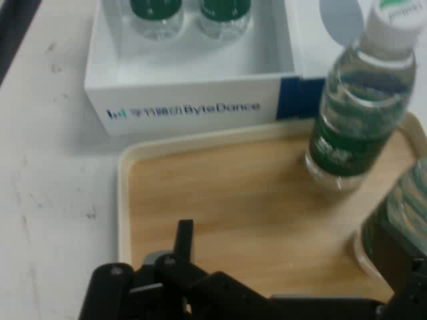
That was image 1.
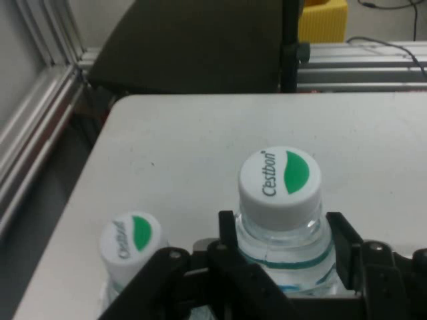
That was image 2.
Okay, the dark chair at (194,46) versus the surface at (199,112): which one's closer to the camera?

surface at (199,112)

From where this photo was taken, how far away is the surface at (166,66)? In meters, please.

0.668

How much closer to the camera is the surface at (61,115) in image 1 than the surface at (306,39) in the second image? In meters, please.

0.354

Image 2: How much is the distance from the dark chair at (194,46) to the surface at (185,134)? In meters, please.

0.227

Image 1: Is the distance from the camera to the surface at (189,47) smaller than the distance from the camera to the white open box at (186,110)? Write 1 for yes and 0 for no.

0

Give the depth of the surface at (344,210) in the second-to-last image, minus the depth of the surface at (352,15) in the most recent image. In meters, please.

-1.459

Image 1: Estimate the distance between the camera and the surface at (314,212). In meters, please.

0.369

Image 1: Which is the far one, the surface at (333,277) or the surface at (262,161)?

surface at (262,161)

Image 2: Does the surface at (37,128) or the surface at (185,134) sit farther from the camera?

surface at (37,128)

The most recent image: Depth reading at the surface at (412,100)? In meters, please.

0.524

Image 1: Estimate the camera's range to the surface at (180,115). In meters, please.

0.399

